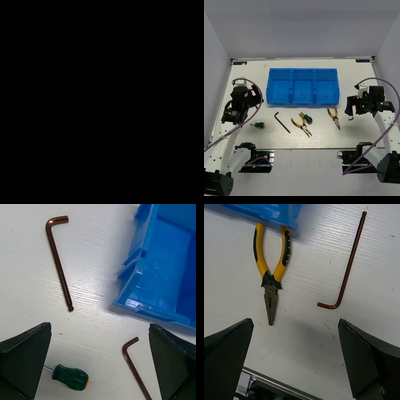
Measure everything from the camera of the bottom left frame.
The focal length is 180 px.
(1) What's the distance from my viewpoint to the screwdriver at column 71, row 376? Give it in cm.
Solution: 28.9 cm
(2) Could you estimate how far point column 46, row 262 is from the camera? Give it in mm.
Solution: 332 mm
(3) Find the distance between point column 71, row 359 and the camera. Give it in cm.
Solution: 31.8 cm
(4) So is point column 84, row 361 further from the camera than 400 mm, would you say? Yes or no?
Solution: no
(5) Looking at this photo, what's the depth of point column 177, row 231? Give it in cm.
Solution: 38.7 cm
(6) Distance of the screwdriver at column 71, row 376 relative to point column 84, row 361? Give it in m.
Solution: 0.041 m
